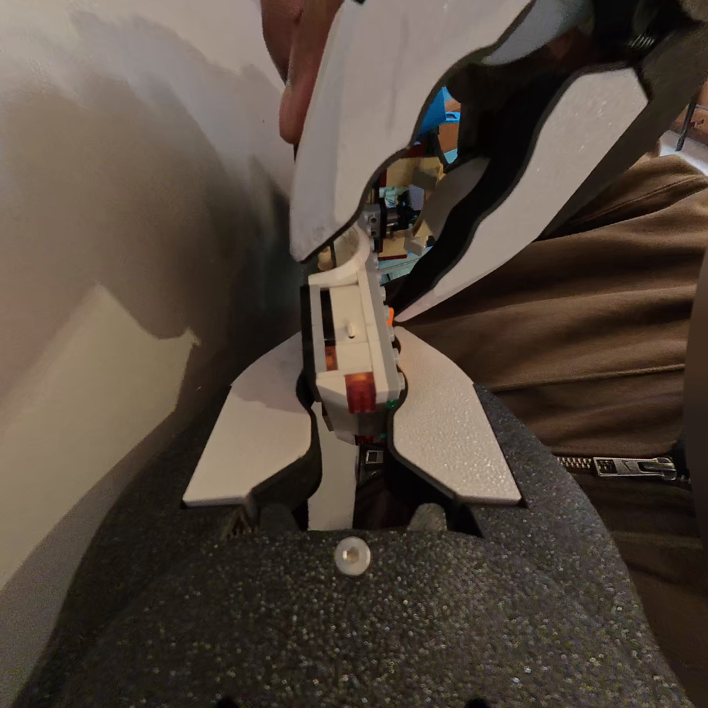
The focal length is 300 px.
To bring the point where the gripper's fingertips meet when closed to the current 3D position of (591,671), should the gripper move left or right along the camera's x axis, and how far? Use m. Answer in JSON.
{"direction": "right", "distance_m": 0.032}

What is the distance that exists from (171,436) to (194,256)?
70 mm

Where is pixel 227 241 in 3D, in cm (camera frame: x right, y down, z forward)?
(-6.0, -5.3, 14.0)

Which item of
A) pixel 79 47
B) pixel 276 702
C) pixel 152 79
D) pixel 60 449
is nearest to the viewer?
pixel 276 702

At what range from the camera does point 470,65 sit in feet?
0.34

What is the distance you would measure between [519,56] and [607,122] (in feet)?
0.11

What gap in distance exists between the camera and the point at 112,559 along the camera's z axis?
0.173 feet

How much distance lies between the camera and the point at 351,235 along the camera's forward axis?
0.11 m

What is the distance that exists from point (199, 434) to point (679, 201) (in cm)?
38.1

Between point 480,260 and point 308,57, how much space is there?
0.07 meters

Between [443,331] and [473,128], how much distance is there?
0.17m

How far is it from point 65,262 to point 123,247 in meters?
0.02

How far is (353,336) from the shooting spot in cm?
8.7

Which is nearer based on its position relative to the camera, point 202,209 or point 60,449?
point 60,449

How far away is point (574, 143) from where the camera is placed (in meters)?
0.09

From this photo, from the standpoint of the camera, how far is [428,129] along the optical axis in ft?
0.45

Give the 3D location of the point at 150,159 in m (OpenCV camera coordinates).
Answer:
(-0.075, -0.072, 0.109)

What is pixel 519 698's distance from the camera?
0.04 m

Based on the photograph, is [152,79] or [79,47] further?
[152,79]

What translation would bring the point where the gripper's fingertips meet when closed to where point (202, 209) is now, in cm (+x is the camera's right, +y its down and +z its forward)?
(-6.5, -5.3, -1.6)

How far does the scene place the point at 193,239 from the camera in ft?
0.40

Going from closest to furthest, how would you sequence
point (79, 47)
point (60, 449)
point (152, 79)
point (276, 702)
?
point (276, 702), point (60, 449), point (79, 47), point (152, 79)

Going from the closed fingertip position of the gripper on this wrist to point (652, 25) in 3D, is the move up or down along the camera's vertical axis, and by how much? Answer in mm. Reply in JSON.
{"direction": "up", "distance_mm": 76}

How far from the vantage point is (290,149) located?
22.3 centimetres

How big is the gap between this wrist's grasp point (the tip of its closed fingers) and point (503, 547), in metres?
0.10

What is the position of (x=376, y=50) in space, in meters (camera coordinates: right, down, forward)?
(0.005, -0.064, 0.062)
